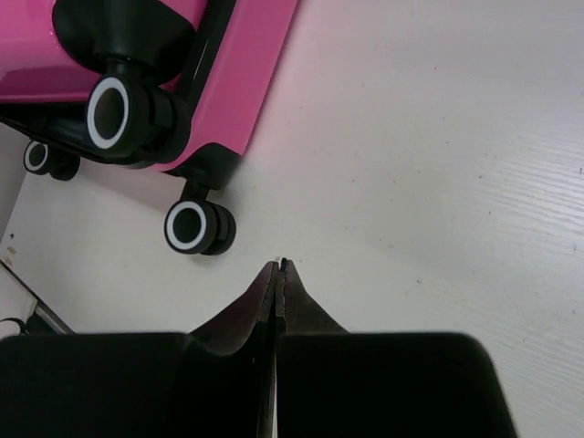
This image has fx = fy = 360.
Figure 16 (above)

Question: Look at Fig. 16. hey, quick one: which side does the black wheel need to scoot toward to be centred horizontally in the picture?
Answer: right

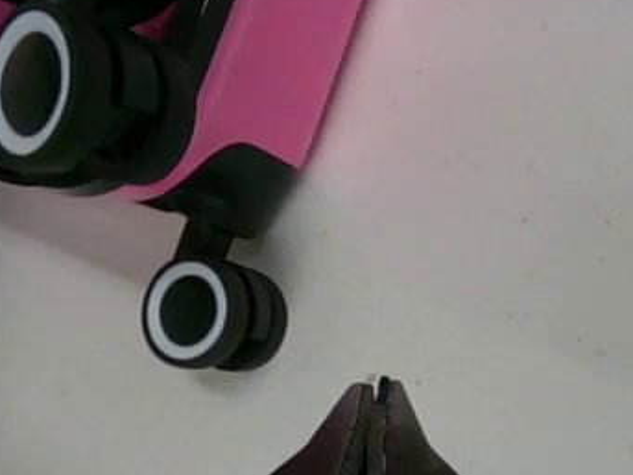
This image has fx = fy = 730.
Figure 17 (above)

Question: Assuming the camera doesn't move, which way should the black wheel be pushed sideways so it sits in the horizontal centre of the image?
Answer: right

